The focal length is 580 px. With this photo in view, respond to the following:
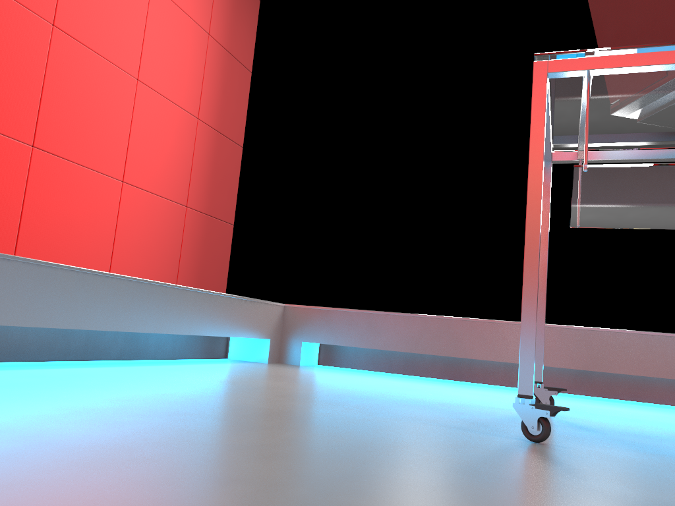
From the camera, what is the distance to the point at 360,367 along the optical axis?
2.57 meters

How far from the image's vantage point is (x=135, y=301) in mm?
1644

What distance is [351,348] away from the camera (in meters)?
2.60

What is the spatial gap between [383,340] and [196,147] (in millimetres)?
1606

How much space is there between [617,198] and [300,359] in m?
1.56

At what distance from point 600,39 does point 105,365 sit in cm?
152

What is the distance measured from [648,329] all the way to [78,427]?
2664 millimetres

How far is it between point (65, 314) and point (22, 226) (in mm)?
996

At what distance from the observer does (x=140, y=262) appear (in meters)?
2.84

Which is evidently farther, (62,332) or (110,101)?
(110,101)

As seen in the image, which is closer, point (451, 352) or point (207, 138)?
point (451, 352)

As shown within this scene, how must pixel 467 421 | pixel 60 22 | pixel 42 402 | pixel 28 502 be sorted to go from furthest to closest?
pixel 60 22, pixel 467 421, pixel 42 402, pixel 28 502

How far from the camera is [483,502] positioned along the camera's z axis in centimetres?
57

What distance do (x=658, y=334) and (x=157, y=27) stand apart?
8.50 ft

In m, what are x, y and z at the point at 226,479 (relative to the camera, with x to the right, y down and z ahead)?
(-0.11, 0.22, 0.57)

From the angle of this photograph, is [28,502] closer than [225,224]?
Yes

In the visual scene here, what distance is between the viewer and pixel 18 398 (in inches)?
36.7

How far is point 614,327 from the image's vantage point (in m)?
2.78

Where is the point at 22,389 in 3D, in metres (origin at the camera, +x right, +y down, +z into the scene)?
(-0.56, 0.24, 1.04)

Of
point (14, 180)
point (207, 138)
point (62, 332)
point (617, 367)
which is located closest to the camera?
point (62, 332)

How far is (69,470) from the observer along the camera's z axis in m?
0.55

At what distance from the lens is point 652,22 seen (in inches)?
45.9

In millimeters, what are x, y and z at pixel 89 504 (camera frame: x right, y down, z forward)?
(-194, 197, 457)
